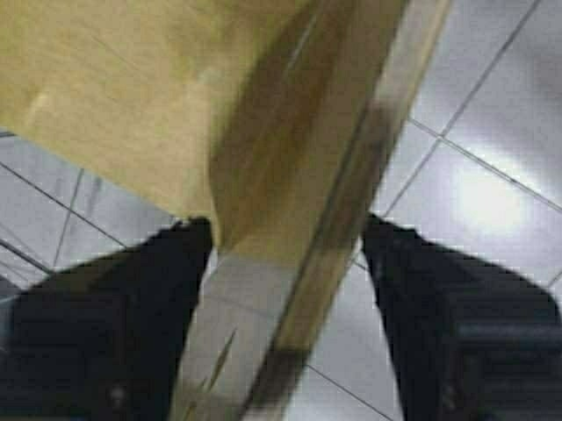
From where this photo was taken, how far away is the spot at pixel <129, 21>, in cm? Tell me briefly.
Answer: It's roughly 54.8 cm from the lens.
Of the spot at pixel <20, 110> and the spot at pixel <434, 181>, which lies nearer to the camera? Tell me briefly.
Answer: The nearer one is the spot at pixel <20, 110>.
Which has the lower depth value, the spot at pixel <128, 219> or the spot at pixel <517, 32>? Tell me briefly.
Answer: The spot at pixel <517, 32>.
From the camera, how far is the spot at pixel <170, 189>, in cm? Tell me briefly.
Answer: I'd say 61.5 cm.
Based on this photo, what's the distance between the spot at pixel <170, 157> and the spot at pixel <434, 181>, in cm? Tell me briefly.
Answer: I'd say 48.2 cm.
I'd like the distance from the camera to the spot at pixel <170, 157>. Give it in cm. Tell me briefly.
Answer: Approximately 60.2 cm.
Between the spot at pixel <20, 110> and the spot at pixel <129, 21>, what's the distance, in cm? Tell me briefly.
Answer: roughly 16.1 cm
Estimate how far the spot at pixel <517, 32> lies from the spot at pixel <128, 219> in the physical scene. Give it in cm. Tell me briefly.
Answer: It comes to 81.1 cm.
